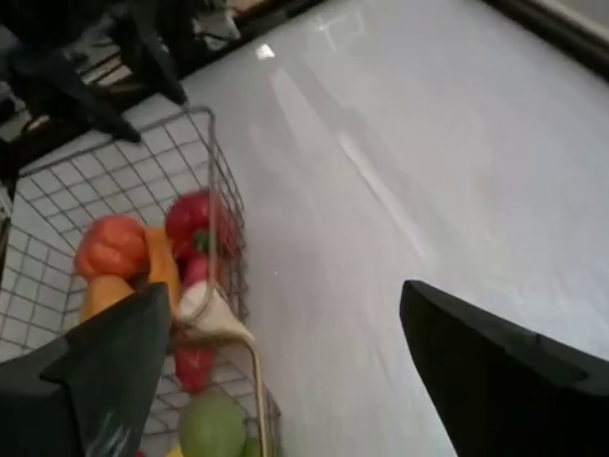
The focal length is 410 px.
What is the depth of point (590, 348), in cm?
28.4
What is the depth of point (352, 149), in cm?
47.0
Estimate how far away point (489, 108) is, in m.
0.426
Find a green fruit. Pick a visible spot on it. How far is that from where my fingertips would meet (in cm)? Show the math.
Where the fingertips would meet: at (288, 302), depth ≈ 10.9 cm
Green fruit: at (209, 427), depth ≈ 27.9 cm
Forward = object depth - fingertip depth = 27.9 - 10.9 = 17.0 cm
Right of the fingertips ≈ -3.7 cm
Down from the fingertips ≈ 11.4 cm
Distance = √(forward² + right² + down²) = √(17.0² + (-3.7)² + 11.4²) = 20.8 cm
